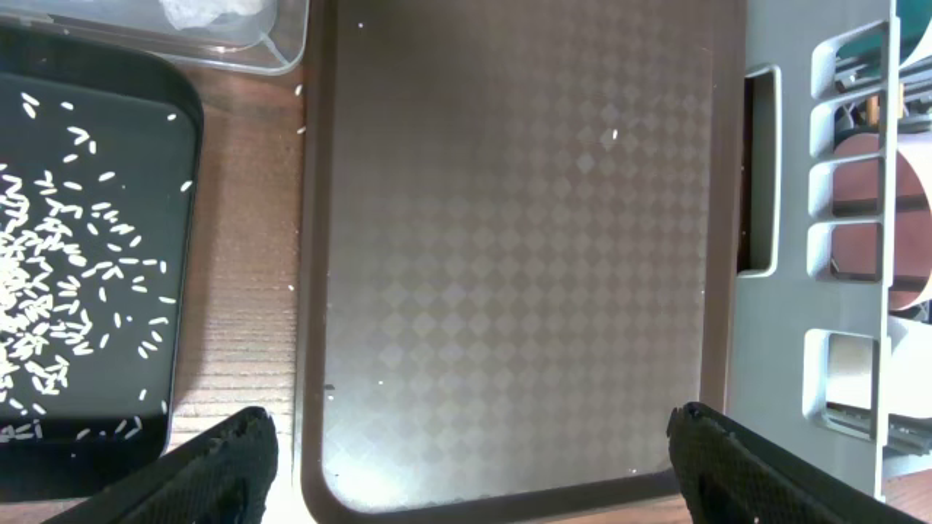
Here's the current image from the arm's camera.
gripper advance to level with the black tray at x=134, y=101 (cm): 16.7
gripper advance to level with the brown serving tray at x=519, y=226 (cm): 20.9
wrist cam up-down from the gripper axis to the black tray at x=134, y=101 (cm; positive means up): 4.3
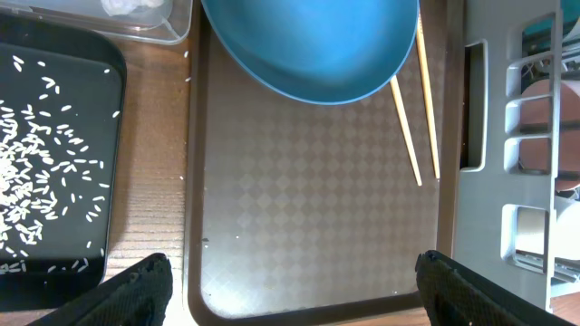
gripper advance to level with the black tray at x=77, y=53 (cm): 16.4
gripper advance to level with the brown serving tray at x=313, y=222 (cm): 16.9
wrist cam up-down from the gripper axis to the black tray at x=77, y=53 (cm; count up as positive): 5.0
